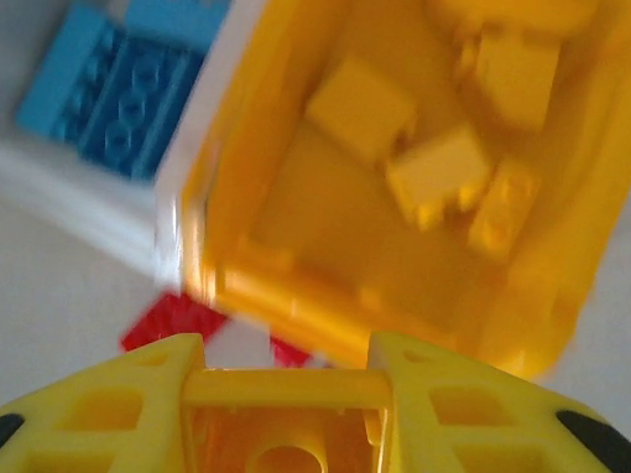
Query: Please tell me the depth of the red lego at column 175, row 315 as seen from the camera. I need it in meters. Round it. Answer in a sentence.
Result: The red lego at column 175, row 315 is at a depth of 0.23m.
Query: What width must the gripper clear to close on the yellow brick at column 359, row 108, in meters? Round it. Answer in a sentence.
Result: For the yellow brick at column 359, row 108, the width is 0.04m.
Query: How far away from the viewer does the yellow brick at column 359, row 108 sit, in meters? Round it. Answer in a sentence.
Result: Judging by eye, the yellow brick at column 359, row 108 is 0.21m from the camera.
